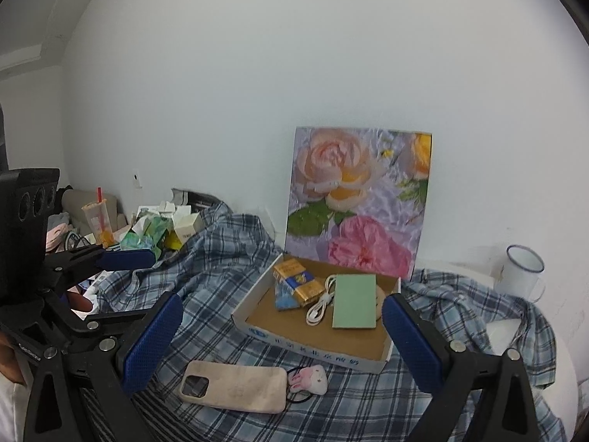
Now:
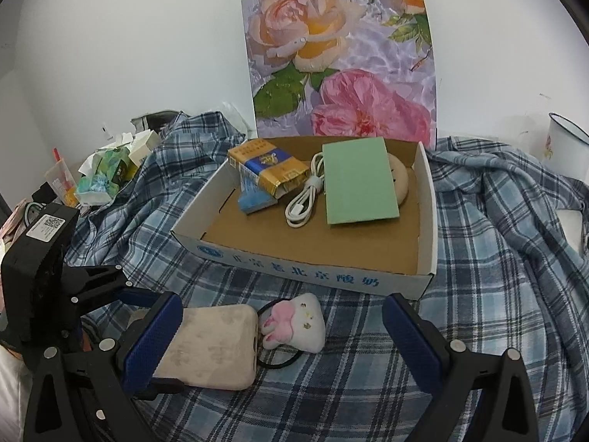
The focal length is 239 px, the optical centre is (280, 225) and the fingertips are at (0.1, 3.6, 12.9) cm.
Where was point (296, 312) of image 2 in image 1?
[313, 373]
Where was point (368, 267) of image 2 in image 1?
[353, 354]
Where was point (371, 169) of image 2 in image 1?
[364, 295]
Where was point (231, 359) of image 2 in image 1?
[272, 396]
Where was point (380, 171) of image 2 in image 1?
[369, 298]
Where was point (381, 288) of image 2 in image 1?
[359, 366]
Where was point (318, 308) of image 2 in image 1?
[324, 373]
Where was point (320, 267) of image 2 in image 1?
[325, 351]
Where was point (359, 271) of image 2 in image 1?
[348, 356]
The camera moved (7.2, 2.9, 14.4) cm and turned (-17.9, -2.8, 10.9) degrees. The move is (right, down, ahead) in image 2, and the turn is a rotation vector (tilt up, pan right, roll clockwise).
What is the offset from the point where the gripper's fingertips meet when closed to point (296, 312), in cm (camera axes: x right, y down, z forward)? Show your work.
In image 1: (313, 373)
Lens distortion: too large to triangulate
Estimated depth: about 15.4 cm
Right of the camera: about 1.1 cm
Down from the camera: about 5.9 cm
From the fingertips = (right, down, depth) - fingertips = (1.1, 5.9, 15.4) - (0.1, 3.6, 12.9) = (1.0, 2.3, 2.5) cm
Between the fingers? no
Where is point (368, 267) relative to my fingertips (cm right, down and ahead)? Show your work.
In image 1: (353, 354)
Lens distortion: too large to triangulate
Estimated depth: about 19.2 cm
Right of the camera: about 7.5 cm
Down from the camera: about 3.6 cm
From the fingertips = (right, down, depth) - fingertips = (7.5, 3.6, 19.2) - (0.1, 3.6, 12.9) = (7.4, 0.0, 6.3) cm
Between the fingers? no
